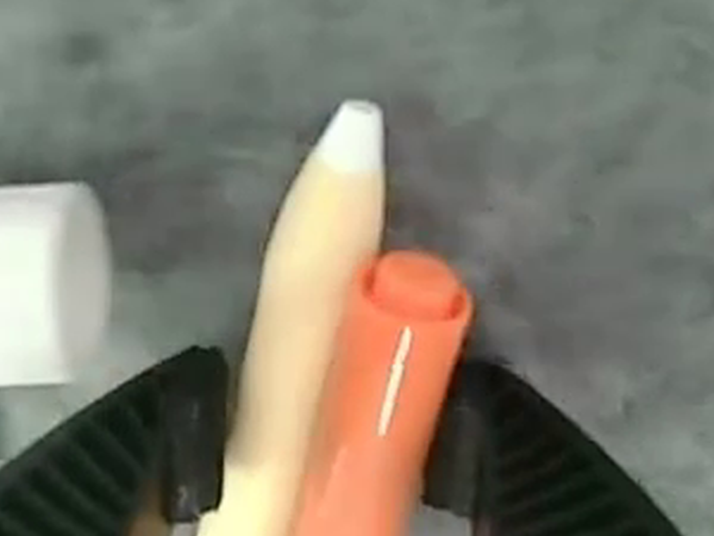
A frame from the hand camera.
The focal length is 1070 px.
Please give distance of pixel (96, 210) from the orange marker located at (358, 451). Use centimeters. Round it.
4 centimeters
does the orange marker located at (358, 451) sit further than 9.7 centimeters away from the lens
Write 1 for yes and 0 for no.
1
Report the depth value at pixel (243, 158). Use centimeters. Round it.
12 centimeters
What's the z-distance of the cream pen located at (284, 332) from the camera in centimeters? Round it.
13 centimeters
